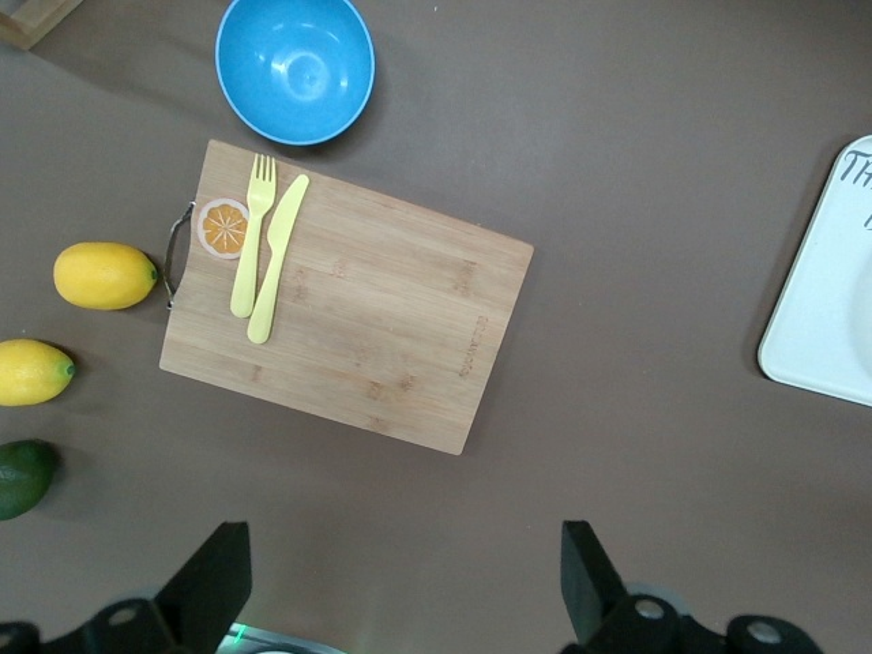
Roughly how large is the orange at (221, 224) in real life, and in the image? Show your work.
True size ≈ 5.5 cm
Edge pixels: (215, 255), (227, 199)
Size in the image = √((227 - 215)² + (255 - 199)²) = 57 px
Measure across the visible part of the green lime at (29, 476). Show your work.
True size ≈ 6.8 cm
Edge pixels: (29, 440), (29, 508)
Size in the image = 508 - 440 = 68 px
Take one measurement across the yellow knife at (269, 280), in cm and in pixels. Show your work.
True size ≈ 16.5 cm
Edge pixels: (253, 342), (295, 180)
Size in the image = √((295 - 253)² + (342 - 180)²) = 167 px
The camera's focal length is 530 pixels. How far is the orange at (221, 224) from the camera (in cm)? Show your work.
Depth = focal length × true size / size in the image = 530 × 5.5 / 57 = 51.1 cm
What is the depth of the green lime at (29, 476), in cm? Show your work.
Depth = focal length × true size / size in the image = 530 × 6.8 / 68 = 53.0 cm
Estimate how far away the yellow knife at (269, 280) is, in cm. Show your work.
Depth = focal length × true size / size in the image = 530 × 16.5 / 167 = 52.4 cm
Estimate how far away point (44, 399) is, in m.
0.51
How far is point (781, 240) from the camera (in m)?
0.55
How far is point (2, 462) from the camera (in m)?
0.51
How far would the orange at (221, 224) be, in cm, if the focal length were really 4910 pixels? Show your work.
Depth = focal length × true size / size in the image = 4910 × 5.5 / 57 = 473.8 cm
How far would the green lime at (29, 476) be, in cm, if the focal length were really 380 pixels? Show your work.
Depth = focal length × true size / size in the image = 380 × 6.8 / 68 = 38.0 cm
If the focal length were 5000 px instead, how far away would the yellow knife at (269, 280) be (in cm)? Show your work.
Depth = focal length × true size / size in the image = 5000 × 16.5 / 167 = 494.0 cm
